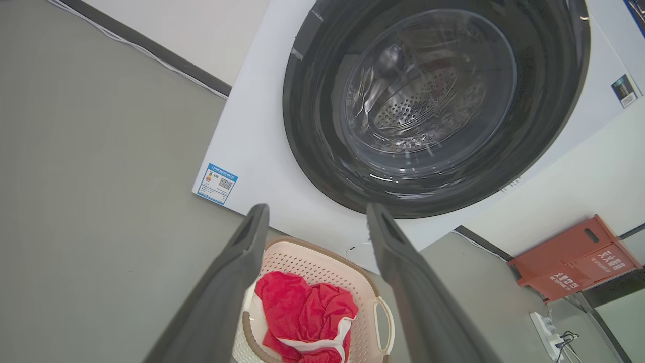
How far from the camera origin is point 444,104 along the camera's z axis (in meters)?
0.47

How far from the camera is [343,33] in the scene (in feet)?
1.21

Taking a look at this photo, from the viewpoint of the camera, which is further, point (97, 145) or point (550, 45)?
point (97, 145)

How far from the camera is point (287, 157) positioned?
512 mm

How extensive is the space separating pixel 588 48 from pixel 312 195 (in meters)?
0.53

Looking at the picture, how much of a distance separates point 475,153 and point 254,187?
48.0 centimetres

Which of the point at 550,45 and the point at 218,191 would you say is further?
the point at 218,191

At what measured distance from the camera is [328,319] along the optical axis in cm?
51.4

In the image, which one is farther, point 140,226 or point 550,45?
point 140,226

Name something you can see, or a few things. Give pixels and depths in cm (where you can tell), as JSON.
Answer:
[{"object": "red box", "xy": [574, 257]}, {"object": "basket", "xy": [322, 262], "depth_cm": 57.8}]

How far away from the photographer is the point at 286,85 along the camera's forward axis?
404 mm

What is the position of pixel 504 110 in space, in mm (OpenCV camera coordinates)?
(334, -116, 439)

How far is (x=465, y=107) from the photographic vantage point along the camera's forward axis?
47.1 cm

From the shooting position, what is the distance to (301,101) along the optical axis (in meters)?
0.42

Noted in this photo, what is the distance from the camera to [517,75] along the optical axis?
396 mm

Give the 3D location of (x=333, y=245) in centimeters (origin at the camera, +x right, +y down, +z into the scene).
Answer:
(3.6, 19.8, 68.5)

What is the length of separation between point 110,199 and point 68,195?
2.80 inches

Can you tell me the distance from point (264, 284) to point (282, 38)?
48.6cm
